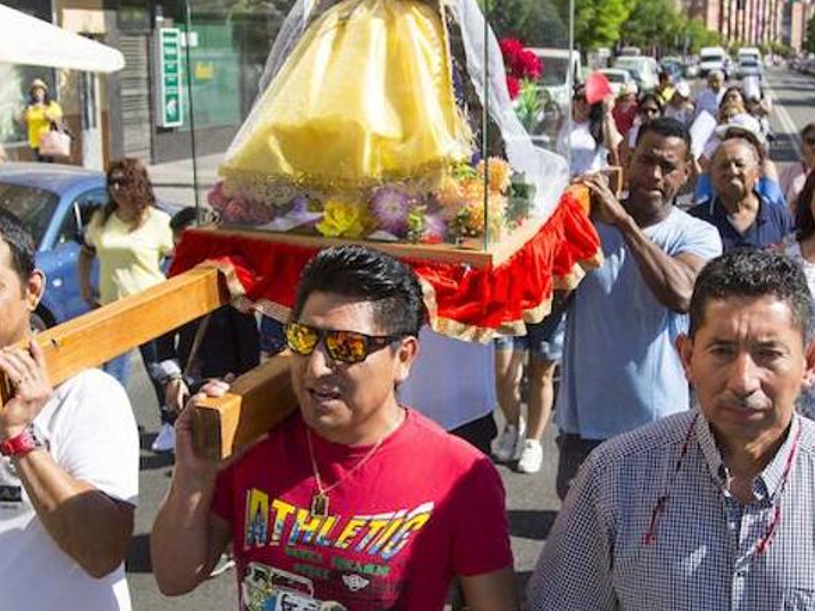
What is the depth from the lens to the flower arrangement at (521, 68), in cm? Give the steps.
Edge pixels: (506, 36), (518, 100)
Actual size across the view ~ 24.3 cm
Apparent size = sqrt((518 - 506)**2 + (100 - 36)**2) = 65 px
Focal length ~ 1280 px
Distance = focal length * actual size / apparent size = 1280 * 24.3 / 65 = 478.5 cm
